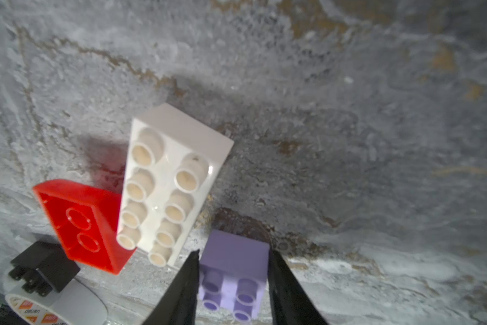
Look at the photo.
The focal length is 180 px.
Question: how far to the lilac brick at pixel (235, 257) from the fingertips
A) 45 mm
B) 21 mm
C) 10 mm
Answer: C) 10 mm

